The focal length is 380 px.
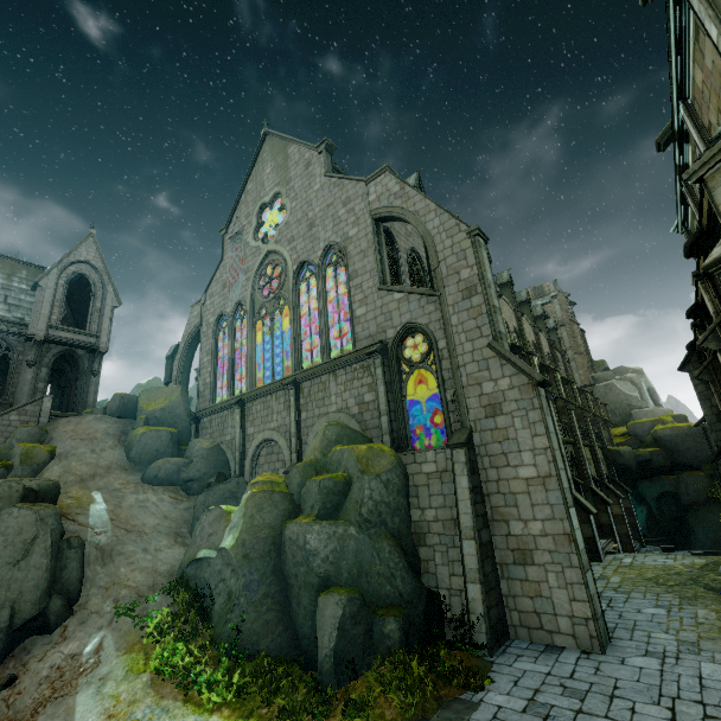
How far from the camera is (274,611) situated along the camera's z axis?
11.8 m

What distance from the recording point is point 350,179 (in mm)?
20980

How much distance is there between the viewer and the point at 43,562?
11.6 meters

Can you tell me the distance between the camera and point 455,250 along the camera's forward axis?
51.3ft

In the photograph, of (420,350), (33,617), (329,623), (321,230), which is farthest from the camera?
(321,230)

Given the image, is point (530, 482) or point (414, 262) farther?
point (414, 262)

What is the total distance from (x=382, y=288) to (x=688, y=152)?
11787 mm

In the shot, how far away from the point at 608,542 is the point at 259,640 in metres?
22.6

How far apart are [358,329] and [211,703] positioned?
550 inches

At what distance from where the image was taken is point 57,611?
11507mm

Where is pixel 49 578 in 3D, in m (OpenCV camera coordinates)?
(-9.54, 6.65, 11.61)

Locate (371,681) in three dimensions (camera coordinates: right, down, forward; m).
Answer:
(0.27, 7.68, 9.14)

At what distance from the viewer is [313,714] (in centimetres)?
895

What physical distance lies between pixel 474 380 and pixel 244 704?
11571mm

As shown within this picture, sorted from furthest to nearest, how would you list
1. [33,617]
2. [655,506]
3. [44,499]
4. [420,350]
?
[655,506] > [420,350] > [44,499] > [33,617]

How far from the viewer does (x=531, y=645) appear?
11037mm

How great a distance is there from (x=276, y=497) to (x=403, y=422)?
5743 mm

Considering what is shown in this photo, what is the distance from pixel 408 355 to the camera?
19138mm

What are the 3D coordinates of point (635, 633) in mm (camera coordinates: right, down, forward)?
(8036, 7978, 11187)

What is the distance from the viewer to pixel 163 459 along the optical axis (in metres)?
20.5

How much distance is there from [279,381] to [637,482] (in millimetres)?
40264

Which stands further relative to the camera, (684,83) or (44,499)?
(44,499)

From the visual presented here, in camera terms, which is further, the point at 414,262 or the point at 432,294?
the point at 414,262
